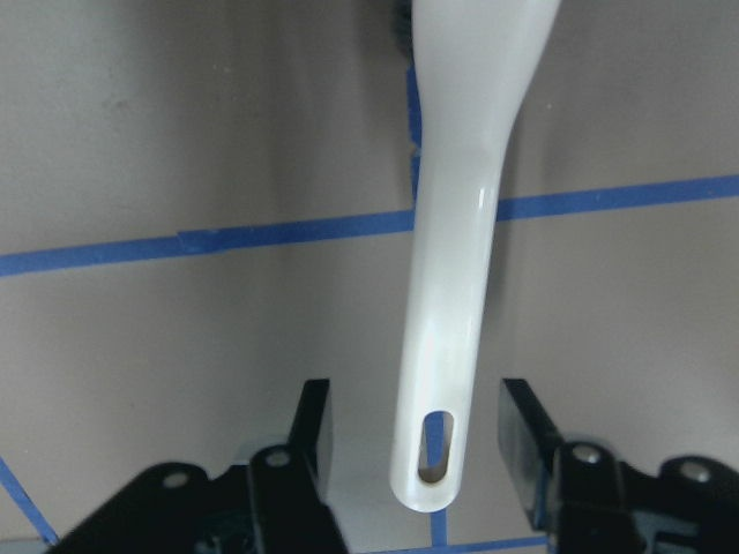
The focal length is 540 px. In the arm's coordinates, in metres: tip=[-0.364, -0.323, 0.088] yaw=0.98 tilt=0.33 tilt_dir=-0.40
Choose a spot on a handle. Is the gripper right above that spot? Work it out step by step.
Handle: at (478, 49)
Where the gripper would land: (406, 332)
Error right in the image ≈ 0.019 m
Error up in the image ≈ 0.094 m
Image right, in the arm's axes = (cos(yaw), sin(yaw)) = (cos(0.98), sin(0.98)) = (0.557, 0.830)
Image up, in the arm's axes = (-sin(yaw), cos(yaw)) = (-0.830, 0.557)
Move = error right × image right + error up × image up = 0.019 × (0.557, 0.830) + 0.094 × (-0.830, 0.557) = (-0.067, 0.068) m
New position = tip + move = (-0.364, -0.323) + (-0.067, 0.068) = (-0.431, -0.255) m
Length of the move = √((-0.067)² + 0.068²) = 0.095 m
Lined up (within 0.02 m)? 0.095 ≥ 0.02, so no
